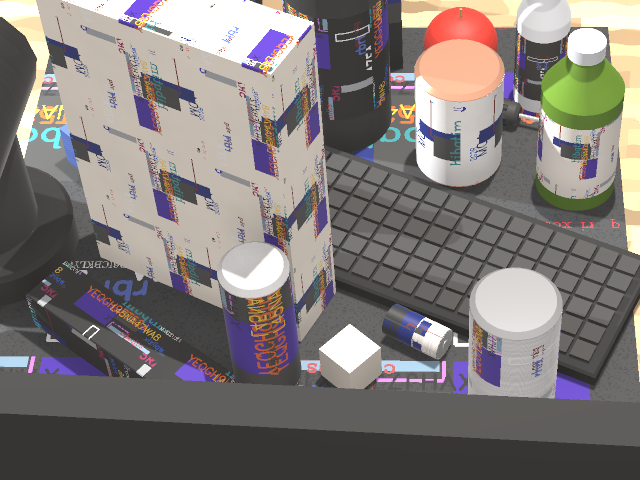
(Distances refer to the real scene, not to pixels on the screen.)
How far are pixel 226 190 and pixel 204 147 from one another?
41mm

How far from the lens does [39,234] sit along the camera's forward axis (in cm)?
132.2

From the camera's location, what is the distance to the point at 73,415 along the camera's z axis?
0.625 meters

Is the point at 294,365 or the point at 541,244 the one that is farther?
the point at 541,244

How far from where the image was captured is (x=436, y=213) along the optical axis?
1335mm

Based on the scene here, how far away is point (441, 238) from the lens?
1.317 meters

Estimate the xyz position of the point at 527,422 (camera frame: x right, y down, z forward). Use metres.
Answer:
(0.079, 0.070, 0.610)

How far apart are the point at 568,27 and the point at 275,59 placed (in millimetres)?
393

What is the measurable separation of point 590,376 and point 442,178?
0.775 feet

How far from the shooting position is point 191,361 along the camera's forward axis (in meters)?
1.221

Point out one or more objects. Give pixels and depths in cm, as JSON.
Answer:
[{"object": "box", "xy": [114, 331], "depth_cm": 124.4}]

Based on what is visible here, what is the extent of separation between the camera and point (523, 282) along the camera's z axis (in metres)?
1.147

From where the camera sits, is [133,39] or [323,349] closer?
[133,39]

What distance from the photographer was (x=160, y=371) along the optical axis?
121.6 centimetres

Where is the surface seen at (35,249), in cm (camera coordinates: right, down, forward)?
(-23.3, 0.8, 131.1)

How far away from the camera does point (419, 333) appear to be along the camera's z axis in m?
1.246

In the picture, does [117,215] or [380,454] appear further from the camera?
[117,215]

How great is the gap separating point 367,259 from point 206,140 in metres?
0.221
